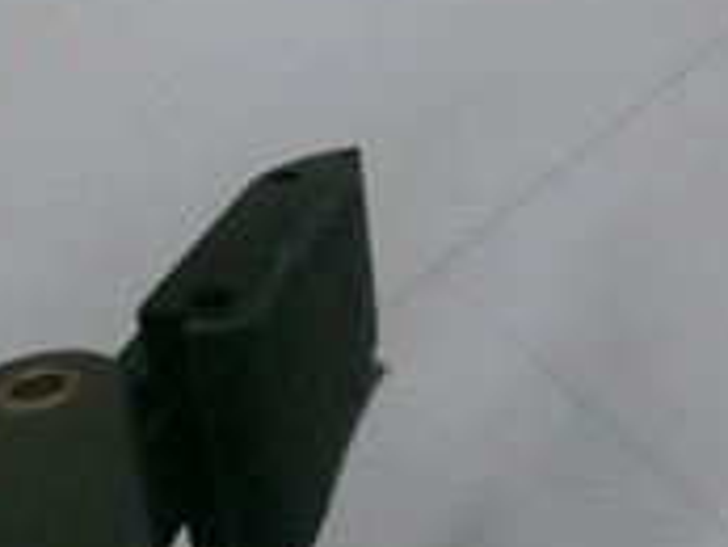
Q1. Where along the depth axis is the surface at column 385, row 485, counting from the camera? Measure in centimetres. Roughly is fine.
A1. 15cm

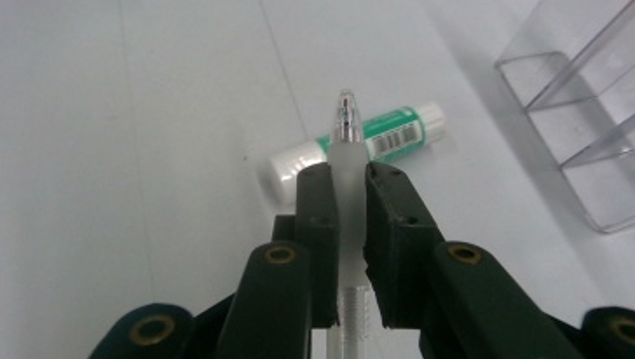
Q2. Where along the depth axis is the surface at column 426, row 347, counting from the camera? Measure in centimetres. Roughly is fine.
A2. 7cm

